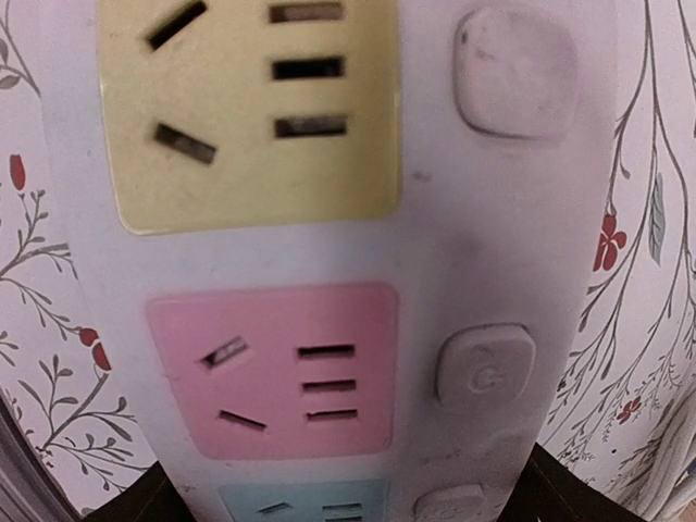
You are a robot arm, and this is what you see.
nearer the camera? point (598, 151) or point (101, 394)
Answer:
point (598, 151)
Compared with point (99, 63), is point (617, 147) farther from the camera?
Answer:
yes
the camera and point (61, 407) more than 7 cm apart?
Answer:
yes
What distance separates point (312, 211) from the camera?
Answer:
4.1 cm
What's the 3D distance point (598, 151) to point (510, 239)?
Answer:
1.8 cm
